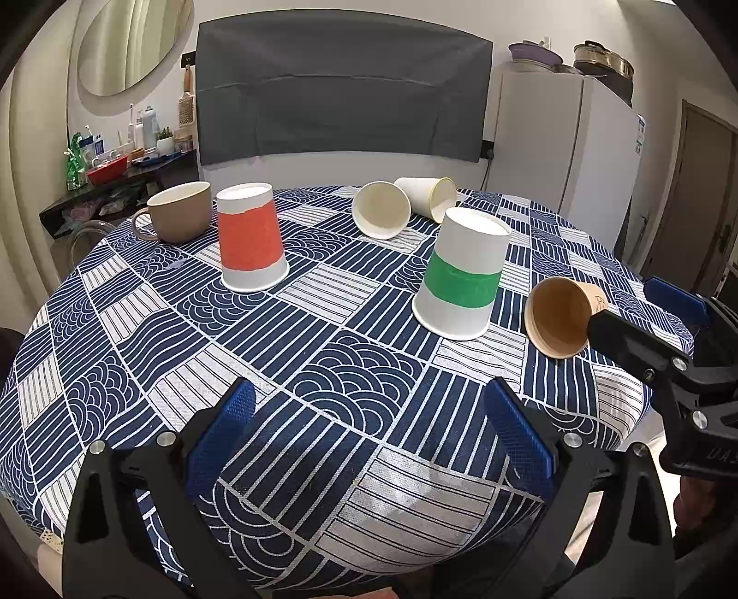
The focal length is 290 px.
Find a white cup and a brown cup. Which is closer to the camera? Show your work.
White cup: pixel (380, 207), depth: about 35.1 cm
Brown cup: pixel (180, 211), depth: about 29.3 cm
Depths: 29.3 < 35.1
Answer: brown cup
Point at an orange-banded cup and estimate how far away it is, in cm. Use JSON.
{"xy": [252, 250], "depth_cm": 23.8}
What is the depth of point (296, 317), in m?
0.232
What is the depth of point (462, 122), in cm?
97.7
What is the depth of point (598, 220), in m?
0.792
